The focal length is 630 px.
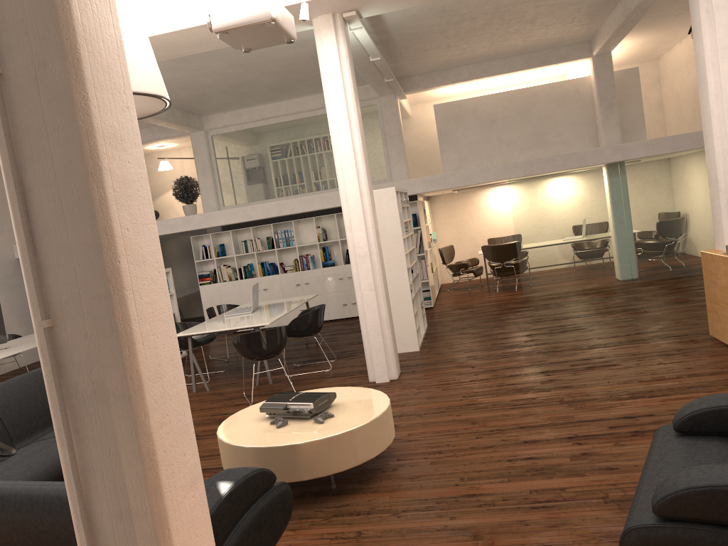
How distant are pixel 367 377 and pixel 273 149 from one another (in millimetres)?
8030

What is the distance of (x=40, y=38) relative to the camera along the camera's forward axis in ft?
7.47

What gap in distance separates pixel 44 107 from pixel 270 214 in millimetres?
12201

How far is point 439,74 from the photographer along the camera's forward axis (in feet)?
47.1

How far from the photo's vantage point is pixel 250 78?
12.4 metres

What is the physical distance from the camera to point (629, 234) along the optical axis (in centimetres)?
1359

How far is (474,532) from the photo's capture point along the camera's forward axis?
4385 mm

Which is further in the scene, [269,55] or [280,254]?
[280,254]

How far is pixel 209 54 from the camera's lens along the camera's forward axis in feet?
34.0

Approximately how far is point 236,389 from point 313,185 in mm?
6919

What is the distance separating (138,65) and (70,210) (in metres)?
3.71

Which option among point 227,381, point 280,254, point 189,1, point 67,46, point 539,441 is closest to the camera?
point 67,46

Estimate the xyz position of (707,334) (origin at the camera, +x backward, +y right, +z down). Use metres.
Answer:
(-8.58, 4.68, 0.84)

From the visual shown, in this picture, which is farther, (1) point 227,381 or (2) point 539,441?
(1) point 227,381

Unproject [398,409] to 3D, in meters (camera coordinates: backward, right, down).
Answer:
(-7.43, 0.41, 1.60)

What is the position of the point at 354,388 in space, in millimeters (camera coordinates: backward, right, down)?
(-6470, -98, 1185)

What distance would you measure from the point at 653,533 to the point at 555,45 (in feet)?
41.3

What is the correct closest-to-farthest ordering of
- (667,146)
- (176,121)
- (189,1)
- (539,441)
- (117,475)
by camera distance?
(117,475), (539,441), (189,1), (667,146), (176,121)

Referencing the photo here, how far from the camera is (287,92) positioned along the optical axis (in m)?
14.2

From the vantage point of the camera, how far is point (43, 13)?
227 cm

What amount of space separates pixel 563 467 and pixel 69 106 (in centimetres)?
454

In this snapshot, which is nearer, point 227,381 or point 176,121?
point 227,381

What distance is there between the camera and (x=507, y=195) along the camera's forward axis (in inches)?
718
